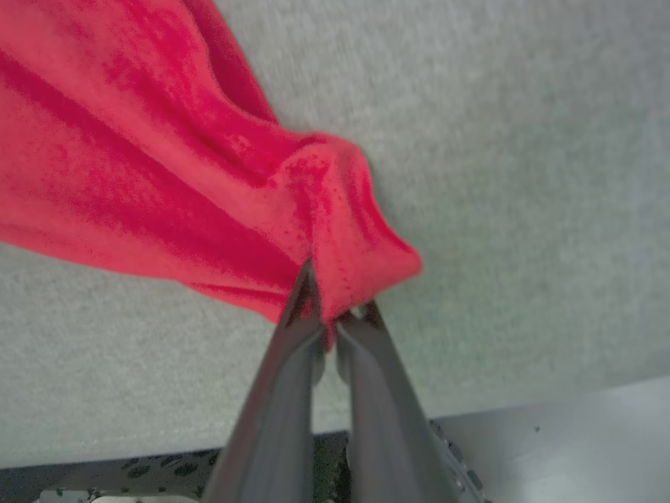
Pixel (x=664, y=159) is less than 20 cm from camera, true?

Yes.

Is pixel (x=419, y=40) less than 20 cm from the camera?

Yes.

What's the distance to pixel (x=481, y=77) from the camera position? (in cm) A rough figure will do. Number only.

9

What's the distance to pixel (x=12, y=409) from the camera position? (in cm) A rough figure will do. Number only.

13

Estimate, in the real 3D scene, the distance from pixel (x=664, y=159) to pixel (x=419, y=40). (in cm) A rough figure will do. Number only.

7

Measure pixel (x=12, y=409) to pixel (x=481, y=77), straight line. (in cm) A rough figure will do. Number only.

19

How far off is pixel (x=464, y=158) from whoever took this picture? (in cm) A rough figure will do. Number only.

10

